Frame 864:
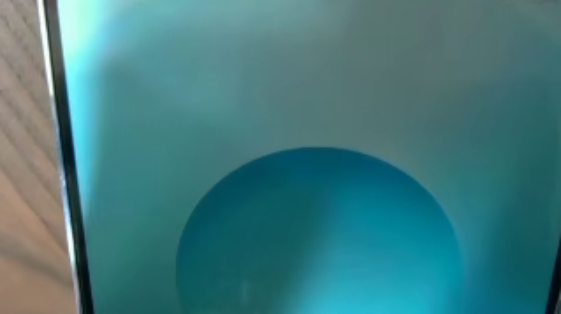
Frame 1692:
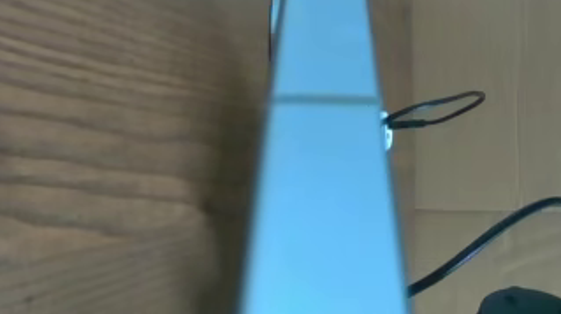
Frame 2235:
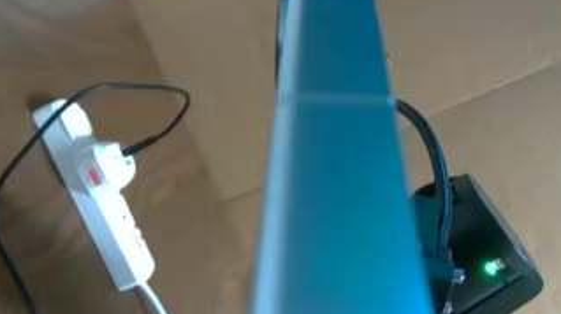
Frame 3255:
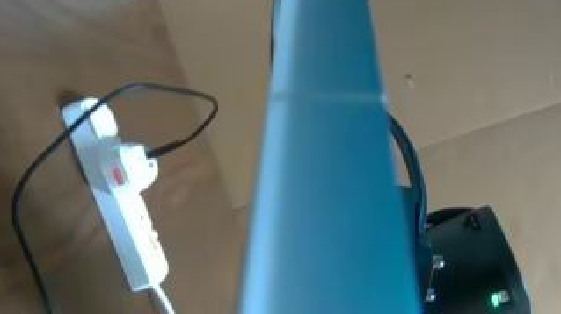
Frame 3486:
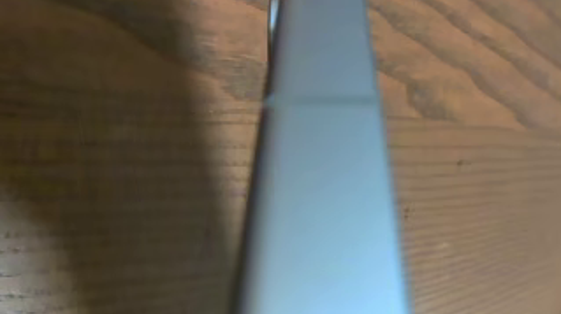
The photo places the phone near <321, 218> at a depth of 5.3 cm.
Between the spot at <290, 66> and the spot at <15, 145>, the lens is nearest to the spot at <290, 66>.
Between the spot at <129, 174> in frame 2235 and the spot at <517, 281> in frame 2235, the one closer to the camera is the spot at <517, 281> in frame 2235.
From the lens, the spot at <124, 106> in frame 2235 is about 81.3 cm away.
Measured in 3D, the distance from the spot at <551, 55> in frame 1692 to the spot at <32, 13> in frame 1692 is 81.5 cm.
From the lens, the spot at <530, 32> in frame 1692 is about 88.4 cm away.
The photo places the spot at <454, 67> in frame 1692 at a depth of 94.4 cm.
